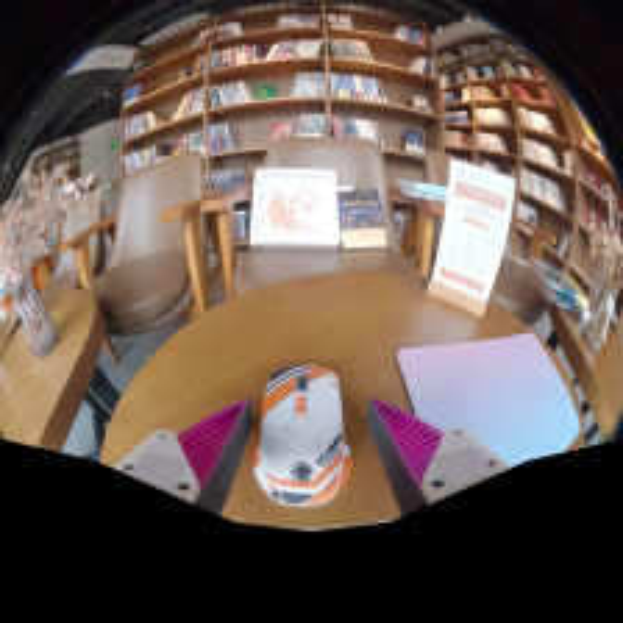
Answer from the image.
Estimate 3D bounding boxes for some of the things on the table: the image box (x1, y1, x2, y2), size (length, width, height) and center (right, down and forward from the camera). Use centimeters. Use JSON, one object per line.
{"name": "white orange computer mouse", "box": [253, 364, 353, 506], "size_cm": [11.3, 6.5, 3.8], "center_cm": [-0.7, 8.9, 16.4]}

